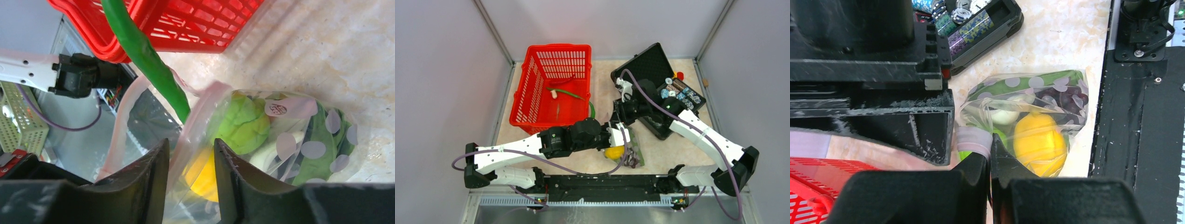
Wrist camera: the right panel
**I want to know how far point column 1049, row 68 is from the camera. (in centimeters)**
The depth is 39.5 centimeters.

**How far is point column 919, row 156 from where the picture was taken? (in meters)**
It's about 0.157 meters away.

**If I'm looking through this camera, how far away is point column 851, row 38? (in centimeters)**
About 9.2 centimeters from the camera.

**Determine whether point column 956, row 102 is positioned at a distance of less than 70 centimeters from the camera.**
Yes.

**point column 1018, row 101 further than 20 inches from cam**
No.

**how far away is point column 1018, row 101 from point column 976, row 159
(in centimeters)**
Roughly 20.7 centimeters.

